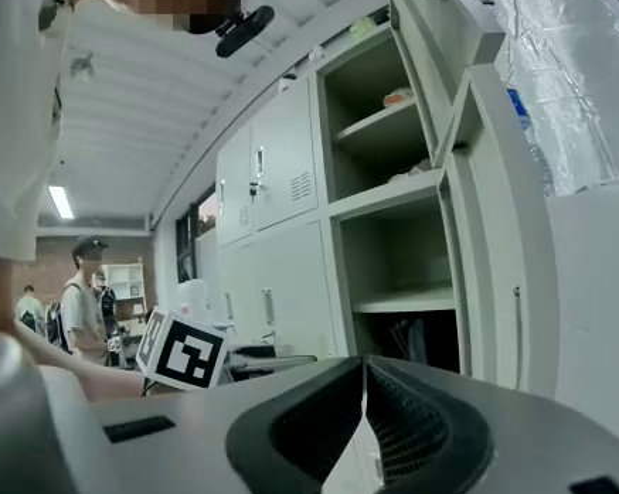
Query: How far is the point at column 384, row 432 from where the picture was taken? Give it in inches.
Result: 3.0 in.
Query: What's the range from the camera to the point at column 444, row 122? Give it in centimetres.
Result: Estimated at 24.2 cm.
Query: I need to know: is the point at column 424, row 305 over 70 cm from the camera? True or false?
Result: False.
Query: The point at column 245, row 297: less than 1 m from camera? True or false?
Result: True.
